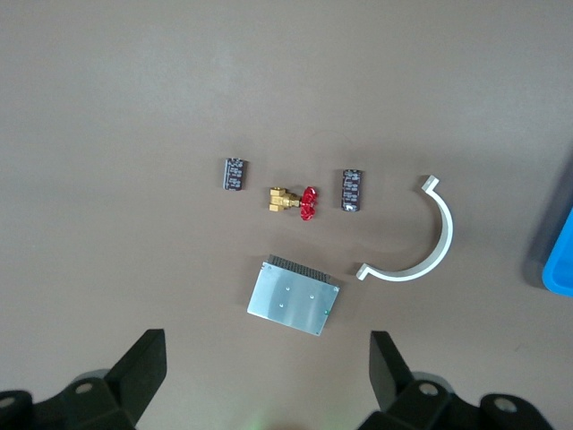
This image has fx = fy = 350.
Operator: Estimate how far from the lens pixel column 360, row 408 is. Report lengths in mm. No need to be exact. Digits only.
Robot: 663
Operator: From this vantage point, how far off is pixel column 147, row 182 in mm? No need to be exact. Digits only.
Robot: 573
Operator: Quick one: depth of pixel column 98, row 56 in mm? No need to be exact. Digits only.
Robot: 525
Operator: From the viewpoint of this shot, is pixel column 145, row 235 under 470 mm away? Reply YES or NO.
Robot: NO
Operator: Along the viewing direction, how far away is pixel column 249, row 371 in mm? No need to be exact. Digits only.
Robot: 660
